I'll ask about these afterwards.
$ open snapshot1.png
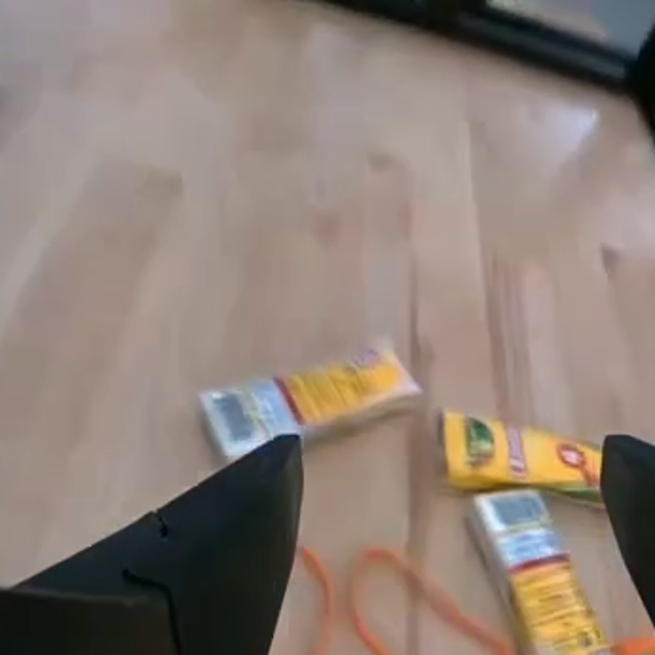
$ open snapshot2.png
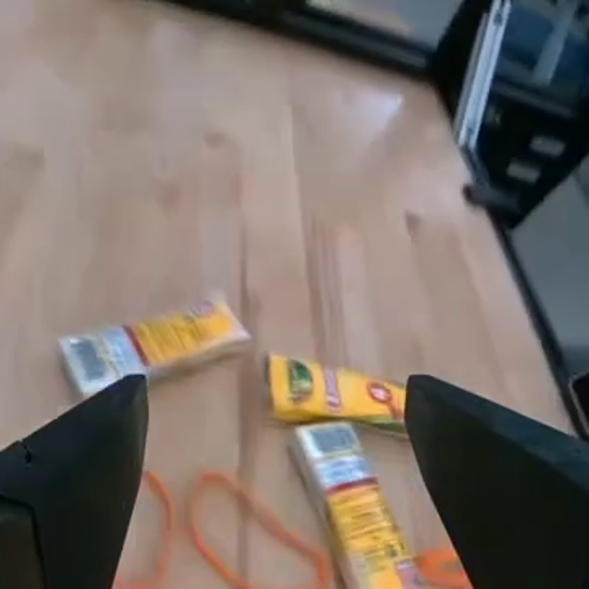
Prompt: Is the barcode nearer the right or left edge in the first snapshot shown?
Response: left

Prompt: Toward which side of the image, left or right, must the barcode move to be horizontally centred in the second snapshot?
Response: right

